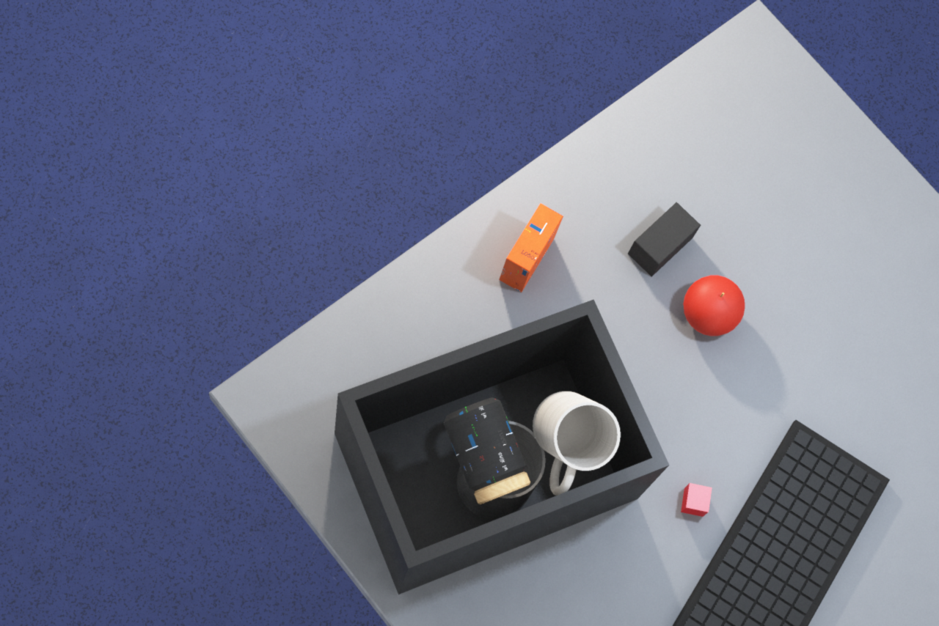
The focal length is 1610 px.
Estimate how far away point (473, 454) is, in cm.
168.2
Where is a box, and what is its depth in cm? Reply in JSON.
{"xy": [530, 248], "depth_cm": 187.9}
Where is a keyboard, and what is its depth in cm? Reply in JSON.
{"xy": [787, 537], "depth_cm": 185.6}
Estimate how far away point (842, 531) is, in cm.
186.5
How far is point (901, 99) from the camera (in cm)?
281.4
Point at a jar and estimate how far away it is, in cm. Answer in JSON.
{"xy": [486, 449], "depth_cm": 167.9}
